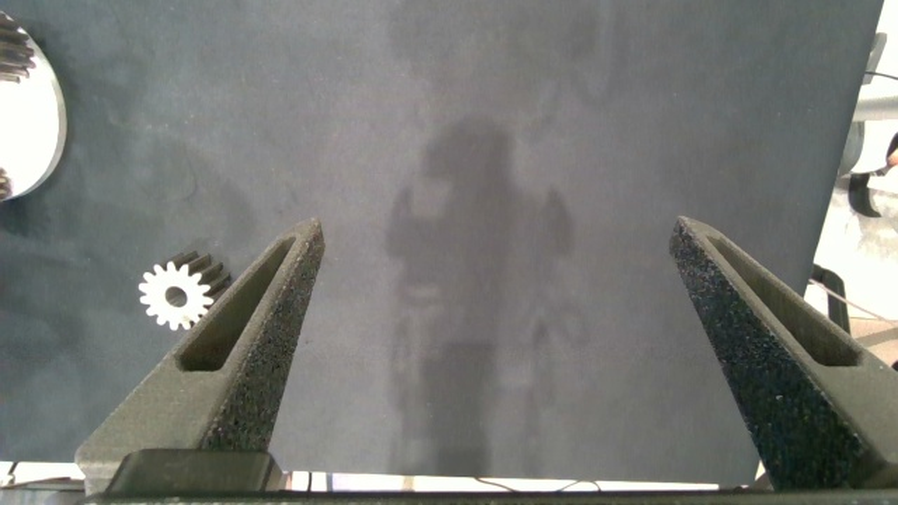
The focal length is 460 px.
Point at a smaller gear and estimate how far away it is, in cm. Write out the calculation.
Location: (185, 285)
Endpoints: (153, 316), (210, 258)
Size in the image = √((210 - 153)² + (316 - 258)²) = 81 px
True size ≈ 5.5 cm
Depth = focal length · true size / size in the image = 460 · 5.5 / 81 = 31.2 cm
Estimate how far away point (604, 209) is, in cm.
32.9
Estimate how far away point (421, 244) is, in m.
0.335
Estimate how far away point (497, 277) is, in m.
0.342
